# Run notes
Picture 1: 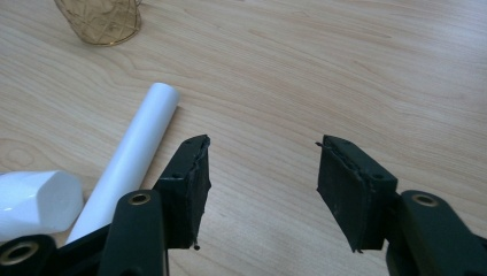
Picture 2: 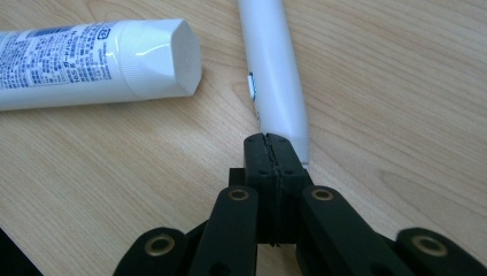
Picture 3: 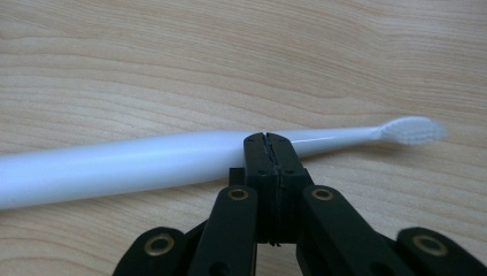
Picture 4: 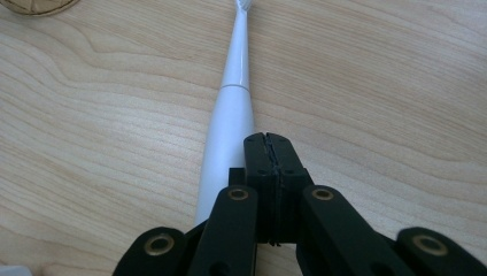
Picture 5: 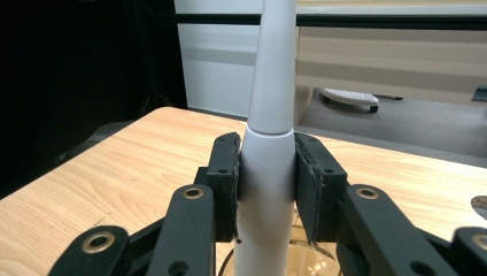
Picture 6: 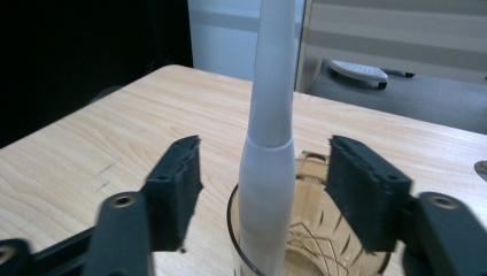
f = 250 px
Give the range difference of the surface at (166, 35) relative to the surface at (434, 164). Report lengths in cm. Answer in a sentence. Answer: In this image, the surface at (166, 35) is behind the surface at (434, 164) by roughly 101.7 cm.
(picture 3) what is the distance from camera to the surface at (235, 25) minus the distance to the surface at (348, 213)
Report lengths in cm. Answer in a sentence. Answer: How much farther the surface at (235, 25) is than the surface at (348, 213) from the camera: 9.4 cm.
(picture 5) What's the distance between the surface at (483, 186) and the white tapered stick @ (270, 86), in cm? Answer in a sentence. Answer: The distance separating the surface at (483, 186) and the white tapered stick @ (270, 86) is roughly 36.9 cm.
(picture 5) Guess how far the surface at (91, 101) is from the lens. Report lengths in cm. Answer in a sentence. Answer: From the lens, the surface at (91, 101) is about 127.5 cm away.
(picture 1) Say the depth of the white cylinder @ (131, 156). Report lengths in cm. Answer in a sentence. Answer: In camera coordinates, the white cylinder @ (131, 156) has a depth of 17.0 cm.
